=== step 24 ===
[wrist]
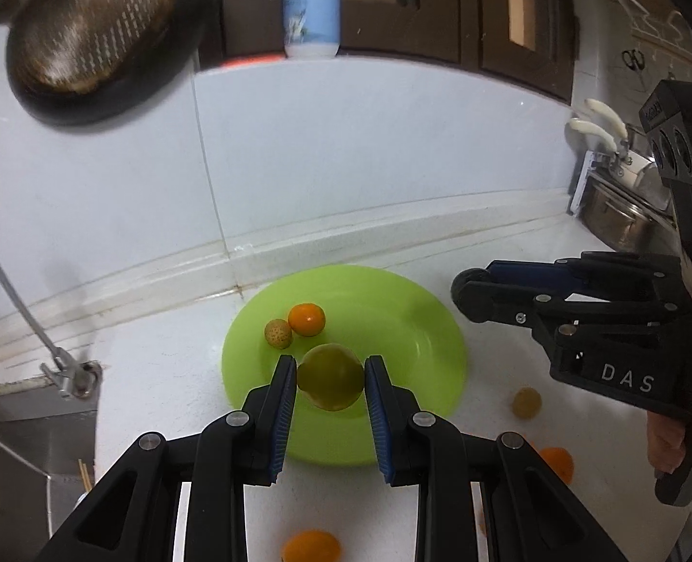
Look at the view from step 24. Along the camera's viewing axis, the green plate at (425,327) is 11.0 inches out.
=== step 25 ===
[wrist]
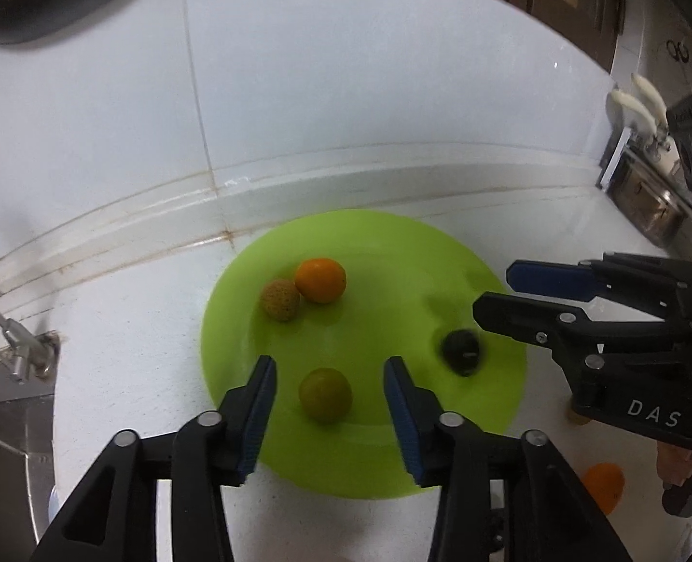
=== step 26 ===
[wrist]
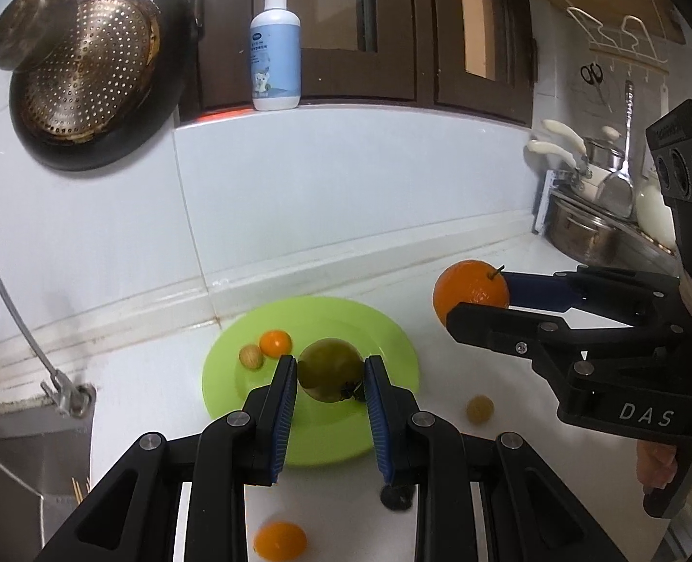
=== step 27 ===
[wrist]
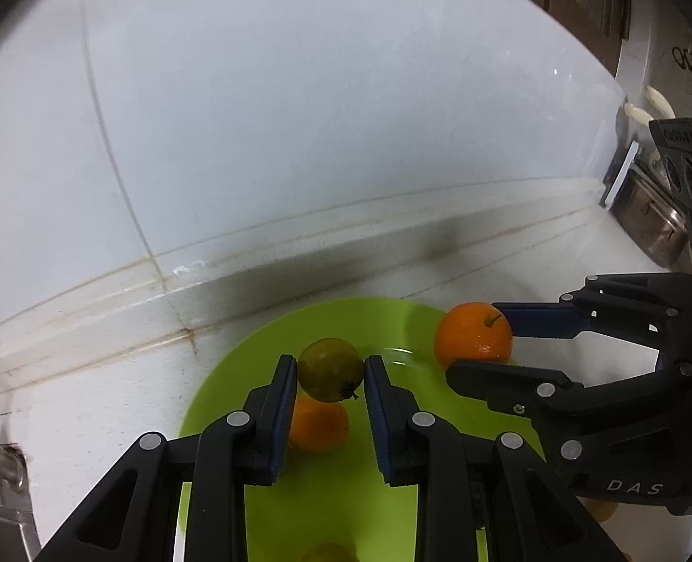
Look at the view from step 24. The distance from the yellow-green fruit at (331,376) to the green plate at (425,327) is 7.5 inches.
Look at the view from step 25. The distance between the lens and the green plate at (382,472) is 5.0 inches.
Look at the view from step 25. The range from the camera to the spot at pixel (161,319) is 7.7 inches.
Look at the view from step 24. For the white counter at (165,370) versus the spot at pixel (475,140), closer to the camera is the white counter at (165,370).
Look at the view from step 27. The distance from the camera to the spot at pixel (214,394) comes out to 5.6 inches.
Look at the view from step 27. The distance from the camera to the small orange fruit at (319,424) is 5.1 inches.
